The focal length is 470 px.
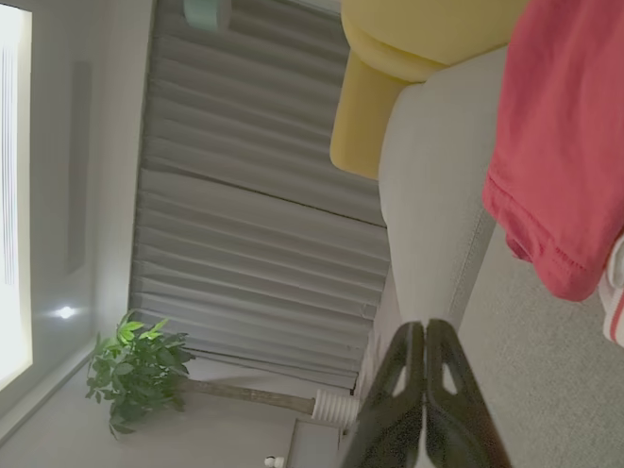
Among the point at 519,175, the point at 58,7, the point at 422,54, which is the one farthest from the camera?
the point at 58,7

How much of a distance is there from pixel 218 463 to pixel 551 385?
3.485m

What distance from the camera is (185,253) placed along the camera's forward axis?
4256mm

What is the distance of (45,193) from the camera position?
3.603m

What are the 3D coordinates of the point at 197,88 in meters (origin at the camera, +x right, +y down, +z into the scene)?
(-0.808, -1.061, 3.894)

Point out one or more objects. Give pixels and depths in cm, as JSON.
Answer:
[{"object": "cloth", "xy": [599, 110], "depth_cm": 17.1}]

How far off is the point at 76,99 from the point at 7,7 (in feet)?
2.840

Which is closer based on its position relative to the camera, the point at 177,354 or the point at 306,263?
the point at 177,354

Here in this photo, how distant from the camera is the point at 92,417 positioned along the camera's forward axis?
11.655 ft

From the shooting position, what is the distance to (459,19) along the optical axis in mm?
780

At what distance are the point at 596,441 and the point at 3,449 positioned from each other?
383.8 centimetres

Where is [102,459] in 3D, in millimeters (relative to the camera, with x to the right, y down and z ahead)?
(-1344, 1464, 3182)

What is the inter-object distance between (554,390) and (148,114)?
411.4 centimetres

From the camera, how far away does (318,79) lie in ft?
12.316

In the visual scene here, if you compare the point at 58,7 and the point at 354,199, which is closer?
the point at 58,7

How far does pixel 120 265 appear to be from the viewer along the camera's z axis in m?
4.316

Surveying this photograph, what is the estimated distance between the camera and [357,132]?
2923 millimetres

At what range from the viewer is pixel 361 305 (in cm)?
419.3
